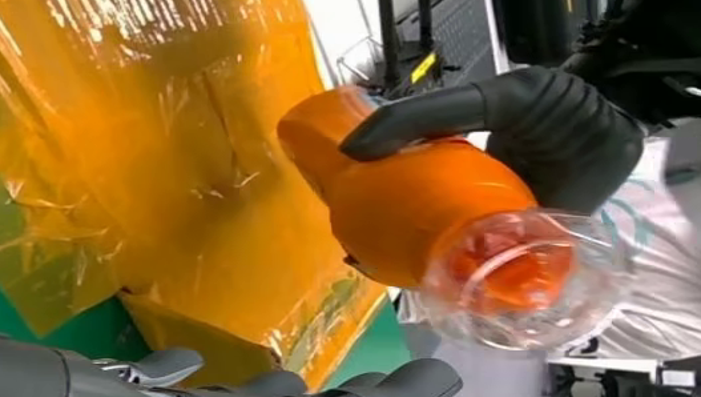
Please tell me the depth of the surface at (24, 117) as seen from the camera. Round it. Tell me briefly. The camera sees the surface at (24, 117) at a depth of 0.30 meters.
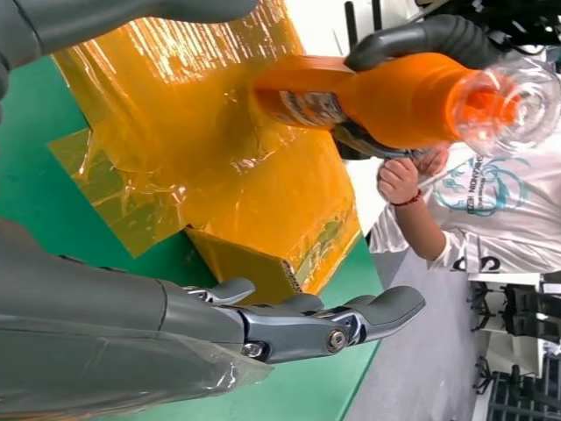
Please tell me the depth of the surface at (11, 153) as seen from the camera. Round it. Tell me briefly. The camera sees the surface at (11, 153) at a depth of 0.26 meters.
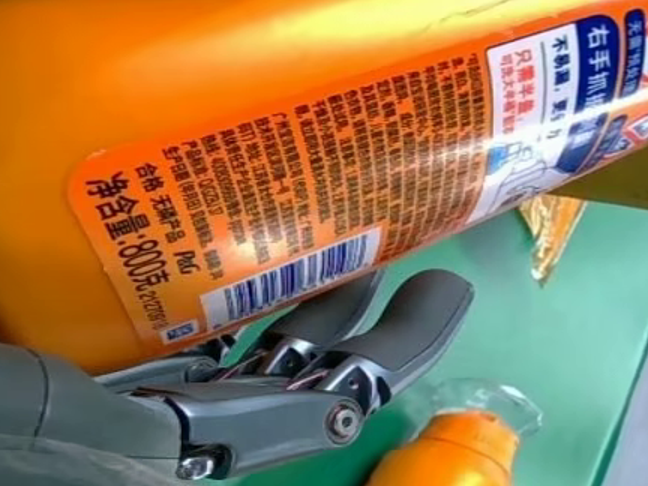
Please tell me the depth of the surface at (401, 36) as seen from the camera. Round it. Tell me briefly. The camera sees the surface at (401, 36) at a depth of 0.11 meters.
